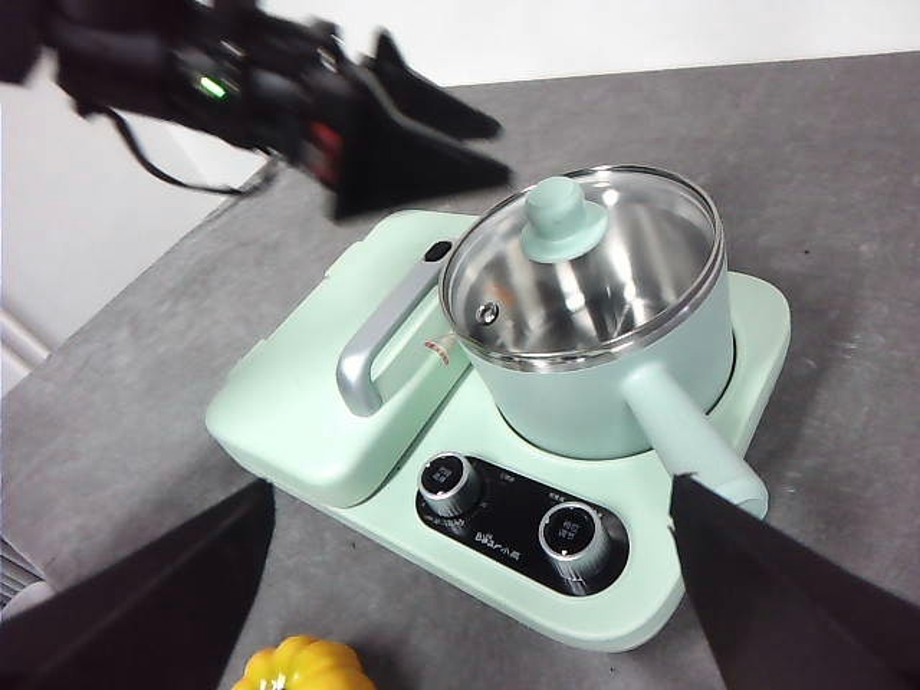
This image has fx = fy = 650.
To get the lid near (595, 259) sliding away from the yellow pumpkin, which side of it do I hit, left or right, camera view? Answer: Left
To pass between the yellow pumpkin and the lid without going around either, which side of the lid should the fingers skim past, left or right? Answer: Left
